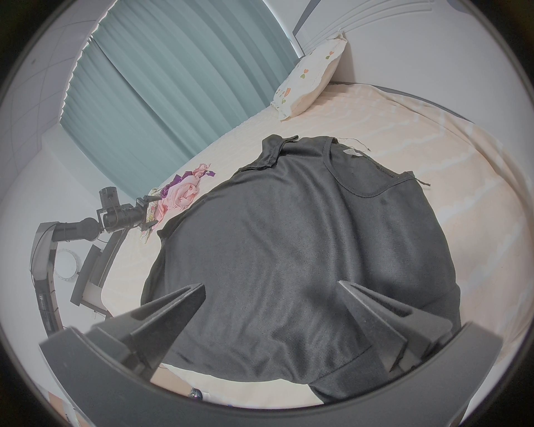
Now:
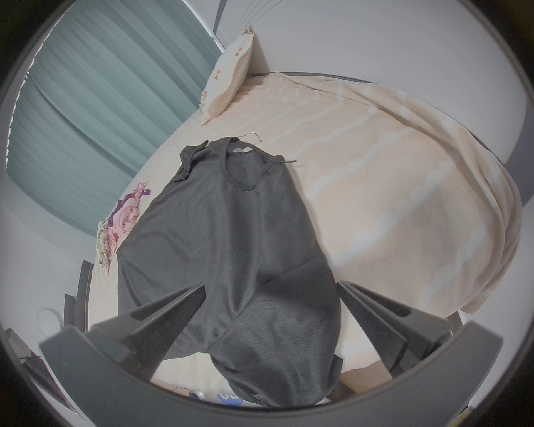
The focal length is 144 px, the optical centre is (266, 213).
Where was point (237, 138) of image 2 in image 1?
[337, 140]
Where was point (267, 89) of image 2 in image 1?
[356, 99]
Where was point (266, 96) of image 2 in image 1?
[357, 106]
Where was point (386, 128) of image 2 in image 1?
[485, 172]
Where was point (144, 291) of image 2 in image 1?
[193, 276]
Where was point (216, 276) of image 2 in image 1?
[323, 288]
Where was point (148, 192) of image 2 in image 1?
[212, 174]
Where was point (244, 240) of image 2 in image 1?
[368, 252]
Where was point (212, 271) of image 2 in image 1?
[317, 281]
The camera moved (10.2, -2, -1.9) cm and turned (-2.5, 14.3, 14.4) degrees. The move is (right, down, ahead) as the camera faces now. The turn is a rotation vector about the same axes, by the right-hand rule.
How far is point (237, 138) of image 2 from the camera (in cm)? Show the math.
In image 1: (337, 140)
Lens distortion: too large to triangulate
Estimated depth ≈ 30.6 cm
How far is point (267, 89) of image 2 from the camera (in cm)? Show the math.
In image 1: (356, 99)
Lens distortion: too large to triangulate
Estimated depth ≈ 41.4 cm
